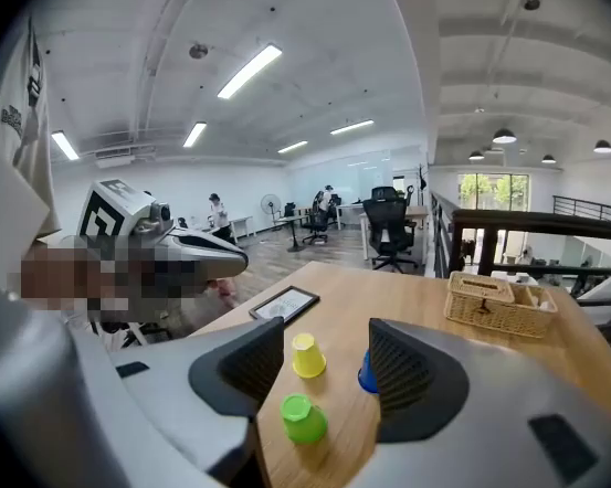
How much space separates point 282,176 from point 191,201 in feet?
11.911

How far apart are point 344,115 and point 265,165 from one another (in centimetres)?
342.4

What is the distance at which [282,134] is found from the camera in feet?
16.608

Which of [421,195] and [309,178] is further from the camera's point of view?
[309,178]

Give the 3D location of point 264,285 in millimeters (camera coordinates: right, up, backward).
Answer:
(-619, -620, -2476)

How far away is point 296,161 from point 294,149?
0.504m

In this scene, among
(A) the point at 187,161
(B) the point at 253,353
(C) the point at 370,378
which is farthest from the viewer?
(A) the point at 187,161

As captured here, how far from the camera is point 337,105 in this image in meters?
3.524

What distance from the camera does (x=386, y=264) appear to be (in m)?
2.110

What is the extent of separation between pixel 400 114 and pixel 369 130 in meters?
1.073

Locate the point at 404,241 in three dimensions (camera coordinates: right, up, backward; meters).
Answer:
(1.171, 0.030, -1.764)

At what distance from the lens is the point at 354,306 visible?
1.669ft

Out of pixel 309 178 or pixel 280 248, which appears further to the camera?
pixel 309 178

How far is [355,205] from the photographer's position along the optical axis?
469.1 centimetres

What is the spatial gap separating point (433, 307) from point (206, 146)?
19.888ft

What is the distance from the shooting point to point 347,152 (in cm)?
492.3

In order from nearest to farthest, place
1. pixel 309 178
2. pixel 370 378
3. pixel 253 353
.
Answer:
1. pixel 253 353
2. pixel 370 378
3. pixel 309 178

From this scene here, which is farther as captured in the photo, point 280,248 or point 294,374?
point 280,248

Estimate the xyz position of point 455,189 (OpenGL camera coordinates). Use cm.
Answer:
(511.1, 189.9, -422.9)

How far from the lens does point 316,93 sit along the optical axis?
3054 millimetres

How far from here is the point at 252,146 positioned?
5384 mm

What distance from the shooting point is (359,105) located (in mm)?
3452

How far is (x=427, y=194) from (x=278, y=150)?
17.251 feet
